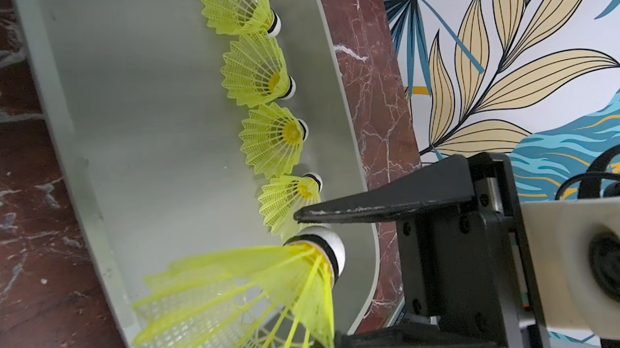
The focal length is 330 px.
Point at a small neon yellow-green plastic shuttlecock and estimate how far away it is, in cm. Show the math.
Pixel: (257, 81)
Opposite edges: (224, 76), (285, 62)
Apparent size = √((285 - 224)² + (76 - 62)²) = 63 px
Actual size ≈ 6.0 cm
Depth = focal length × actual size / apparent size = 330 × 6.0 / 63 = 31.4 cm
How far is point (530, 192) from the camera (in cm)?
64.9
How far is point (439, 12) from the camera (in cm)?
65.0
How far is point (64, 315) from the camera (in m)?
0.198
